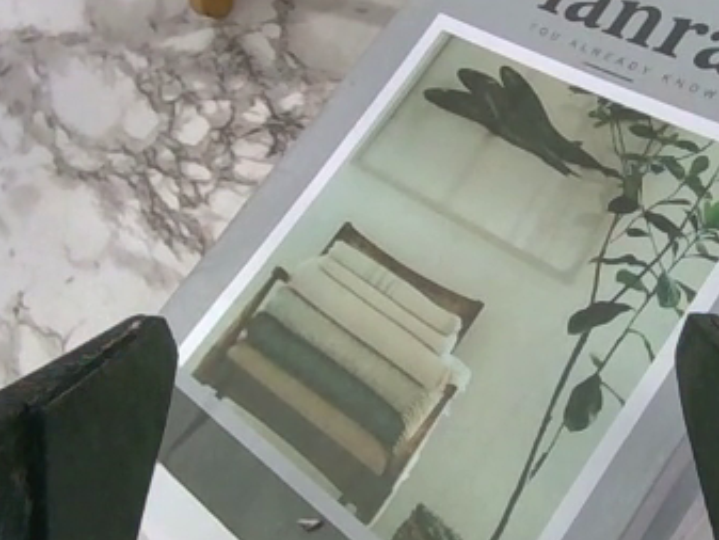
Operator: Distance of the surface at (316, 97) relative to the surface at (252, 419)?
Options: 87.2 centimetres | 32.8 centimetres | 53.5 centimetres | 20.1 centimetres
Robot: 32.8 centimetres
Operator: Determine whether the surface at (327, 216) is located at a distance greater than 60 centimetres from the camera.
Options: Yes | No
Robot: No
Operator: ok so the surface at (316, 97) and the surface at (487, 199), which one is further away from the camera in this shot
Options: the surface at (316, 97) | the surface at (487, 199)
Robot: the surface at (316, 97)
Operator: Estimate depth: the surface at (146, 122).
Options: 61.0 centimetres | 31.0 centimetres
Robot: 61.0 centimetres
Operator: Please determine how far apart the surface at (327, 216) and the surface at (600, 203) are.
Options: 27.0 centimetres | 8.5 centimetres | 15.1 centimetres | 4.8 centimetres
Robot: 8.5 centimetres
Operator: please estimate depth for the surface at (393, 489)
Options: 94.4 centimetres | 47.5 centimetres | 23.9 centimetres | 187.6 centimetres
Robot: 23.9 centimetres
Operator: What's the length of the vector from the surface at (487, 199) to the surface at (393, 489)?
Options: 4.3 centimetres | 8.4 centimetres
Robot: 8.4 centimetres
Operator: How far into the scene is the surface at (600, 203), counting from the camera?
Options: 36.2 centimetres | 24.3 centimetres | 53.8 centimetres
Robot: 24.3 centimetres
